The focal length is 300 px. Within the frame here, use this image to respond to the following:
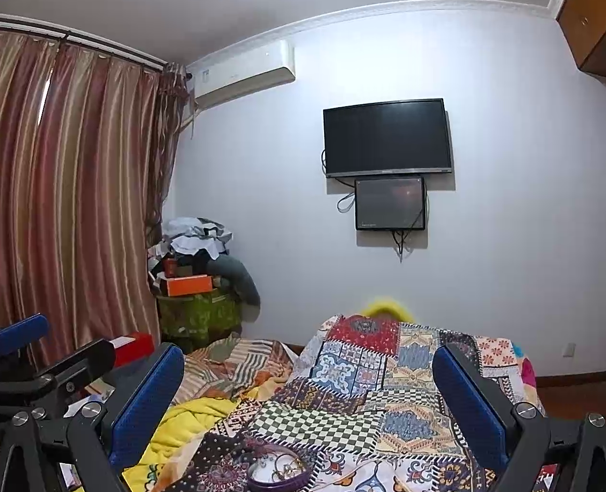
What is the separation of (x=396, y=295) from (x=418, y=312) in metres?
0.17

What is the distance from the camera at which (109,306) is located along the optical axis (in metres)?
1.60

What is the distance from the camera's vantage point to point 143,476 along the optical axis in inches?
15.99

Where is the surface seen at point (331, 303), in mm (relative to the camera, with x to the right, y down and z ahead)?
(178, 358, 1818)

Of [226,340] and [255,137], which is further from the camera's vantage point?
[255,137]

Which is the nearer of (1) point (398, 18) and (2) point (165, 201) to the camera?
(1) point (398, 18)

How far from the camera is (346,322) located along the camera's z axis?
3.381 feet

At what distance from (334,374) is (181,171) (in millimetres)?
2094

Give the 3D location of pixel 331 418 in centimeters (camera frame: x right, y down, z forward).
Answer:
(5.9, 35.3, 53.4)

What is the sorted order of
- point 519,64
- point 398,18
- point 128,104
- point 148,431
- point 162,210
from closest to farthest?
point 148,431, point 519,64, point 398,18, point 128,104, point 162,210

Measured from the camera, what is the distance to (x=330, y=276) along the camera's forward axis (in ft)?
5.93

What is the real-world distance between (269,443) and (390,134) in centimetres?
156.8

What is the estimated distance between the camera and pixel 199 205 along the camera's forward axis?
2195 millimetres

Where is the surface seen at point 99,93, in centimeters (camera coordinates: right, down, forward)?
(-145.2, -112.5, 154.6)

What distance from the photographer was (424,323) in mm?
1583

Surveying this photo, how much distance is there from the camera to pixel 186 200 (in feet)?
7.38

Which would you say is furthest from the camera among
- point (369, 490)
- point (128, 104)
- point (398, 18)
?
point (128, 104)

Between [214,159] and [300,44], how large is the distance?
1.08 metres

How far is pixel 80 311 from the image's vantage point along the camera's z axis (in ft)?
4.63

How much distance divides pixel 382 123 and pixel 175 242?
4.792ft

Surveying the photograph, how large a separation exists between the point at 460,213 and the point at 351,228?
0.65 m

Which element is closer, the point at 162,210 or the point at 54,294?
the point at 54,294

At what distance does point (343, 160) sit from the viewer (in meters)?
1.67
